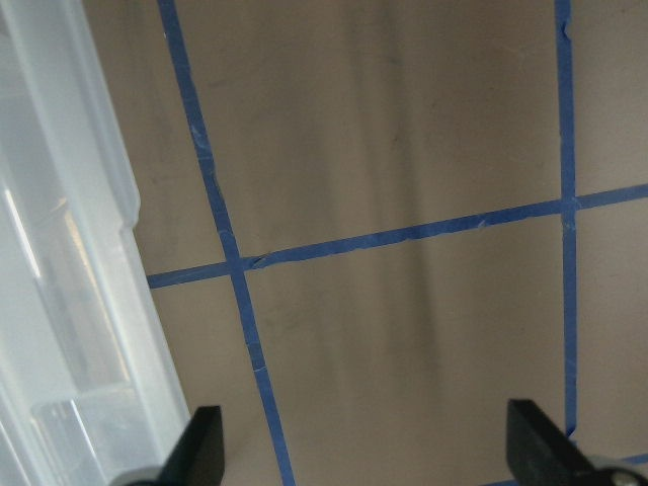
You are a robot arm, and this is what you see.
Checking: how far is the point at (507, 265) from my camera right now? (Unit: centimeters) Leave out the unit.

33.9

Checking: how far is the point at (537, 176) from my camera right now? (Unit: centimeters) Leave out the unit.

32.0

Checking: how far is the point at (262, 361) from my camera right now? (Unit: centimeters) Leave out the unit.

35.1

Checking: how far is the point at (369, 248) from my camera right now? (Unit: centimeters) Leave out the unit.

32.9

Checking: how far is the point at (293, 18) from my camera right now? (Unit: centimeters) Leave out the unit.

28.2

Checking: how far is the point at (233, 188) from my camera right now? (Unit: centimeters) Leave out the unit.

31.1

